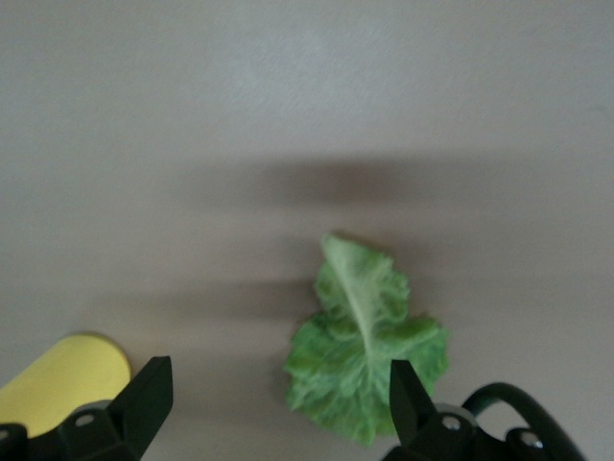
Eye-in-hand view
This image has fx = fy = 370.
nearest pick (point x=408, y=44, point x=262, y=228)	Point x=408, y=44.
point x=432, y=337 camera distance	251 mm.
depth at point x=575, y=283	246 mm.
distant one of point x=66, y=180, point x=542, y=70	Point x=66, y=180.
